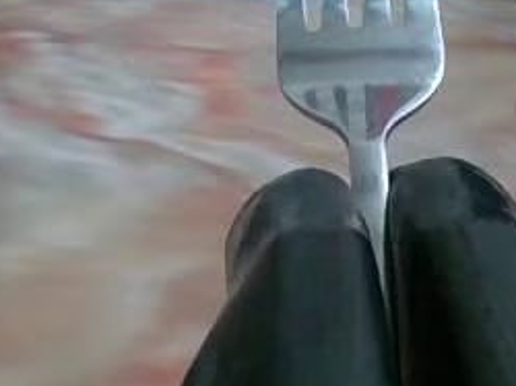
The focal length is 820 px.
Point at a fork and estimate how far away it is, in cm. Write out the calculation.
Position in the image: (358, 79)
Edge pixels: (277, 42), (442, 38)
Span in pixels = sqrt((442 - 277)**2 + (42 - 38)**2) = 165 px
True span ~ 2.4 cm
Depth = focal length * true span / span in pixels = 820 * 2.4 / 165 = 11.9 cm
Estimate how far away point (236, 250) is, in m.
0.09
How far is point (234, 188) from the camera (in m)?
0.41
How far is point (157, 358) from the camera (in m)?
0.30
